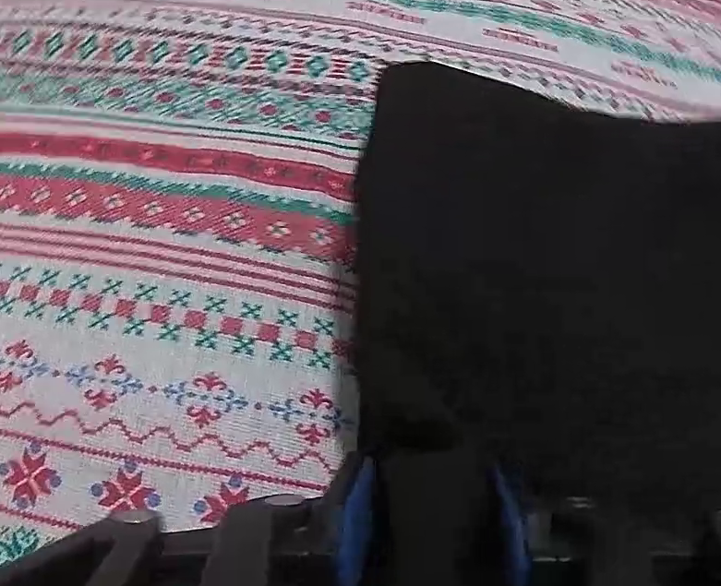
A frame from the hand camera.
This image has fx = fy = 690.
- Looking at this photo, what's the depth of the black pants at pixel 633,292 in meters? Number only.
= 0.194
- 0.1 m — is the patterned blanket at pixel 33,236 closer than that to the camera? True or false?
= false
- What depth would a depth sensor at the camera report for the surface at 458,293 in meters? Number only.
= 0.181
